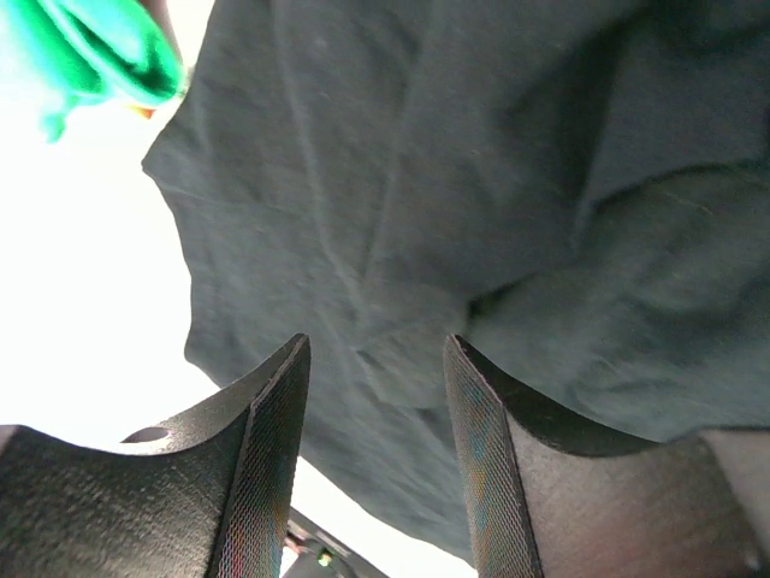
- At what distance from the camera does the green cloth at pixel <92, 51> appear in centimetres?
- 17.2 cm
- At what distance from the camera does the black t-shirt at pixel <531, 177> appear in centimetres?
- 11.2 cm
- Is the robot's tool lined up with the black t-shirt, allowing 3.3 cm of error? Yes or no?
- No
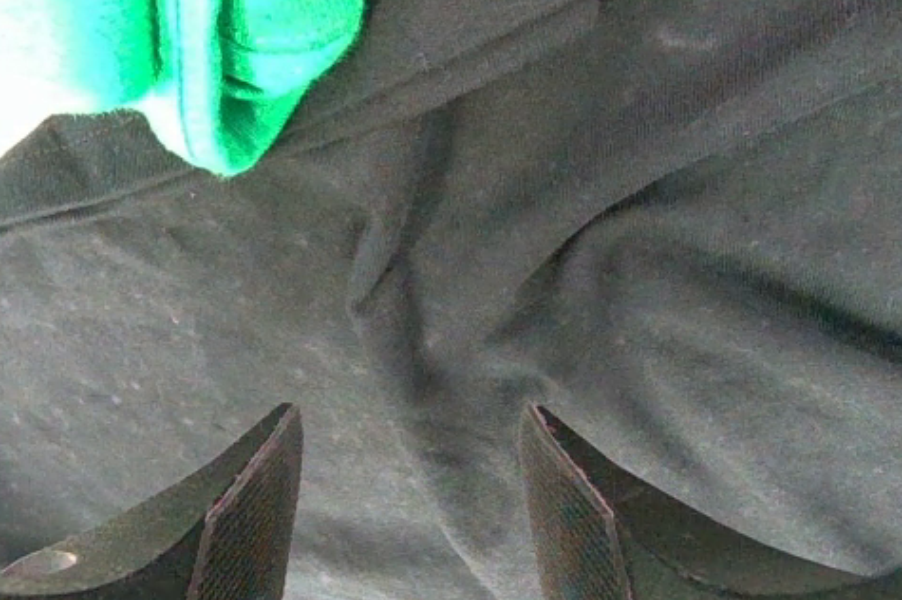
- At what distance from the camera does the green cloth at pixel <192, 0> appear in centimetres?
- 10.1 cm
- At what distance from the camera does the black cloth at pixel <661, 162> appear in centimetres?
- 13.3 cm
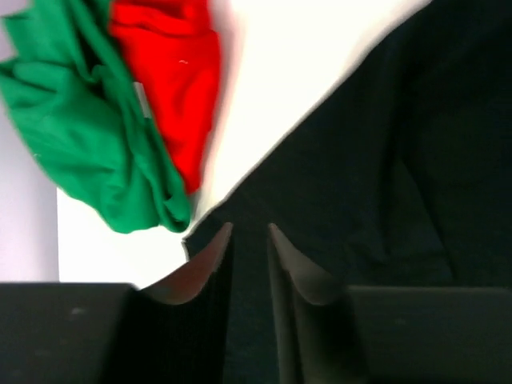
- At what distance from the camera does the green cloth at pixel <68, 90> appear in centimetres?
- 23.0 cm
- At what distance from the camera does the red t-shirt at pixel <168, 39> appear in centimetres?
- 21.7 cm
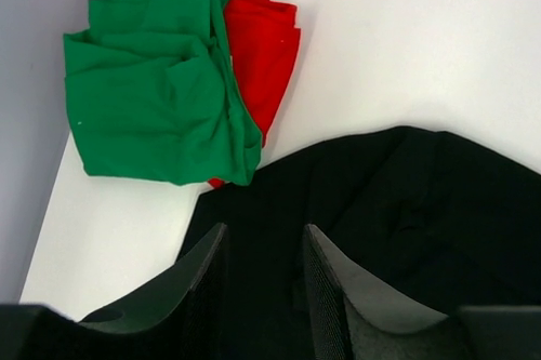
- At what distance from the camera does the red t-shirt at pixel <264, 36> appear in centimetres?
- 43.8 cm
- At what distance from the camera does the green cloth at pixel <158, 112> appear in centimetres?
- 46.5 cm
